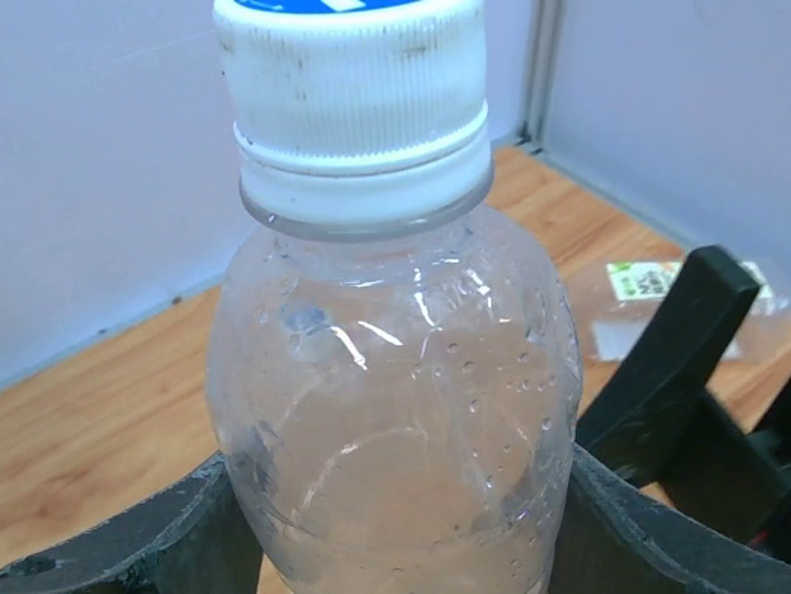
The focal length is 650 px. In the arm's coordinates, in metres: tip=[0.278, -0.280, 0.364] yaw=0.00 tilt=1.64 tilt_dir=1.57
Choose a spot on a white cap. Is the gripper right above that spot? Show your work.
White cap: pixel (356, 74)
Where the gripper would land: below the picture
Gap right in the picture ≈ -0.003 m
Gap up in the picture ≈ -0.025 m (measured parallel to the ground, though from here the point appears above the landing spot)
Picture right, in the arm's axes = (cos(yaw), sin(yaw)) = (cos(0.00), sin(0.00)) = (1.000, 0.000)
Picture up, in the arm's axes = (-sin(yaw), cos(yaw)) = (0.000, 1.000)
Move = gap right * picture right + gap up * picture up = -0.003 * (1.000, 0.000) + (-0.025) * (0.000, 1.000) = (-0.003, -0.025) m
Goal = tip + move = (0.278, -0.280) + (-0.003, -0.025) = (0.275, -0.305) m
Distance to move = sqrt((-0.003)^2 + (-0.025)^2) = 0.025 m
Lined up (within 0.02 m)? 0.025 >= 0.02, so no
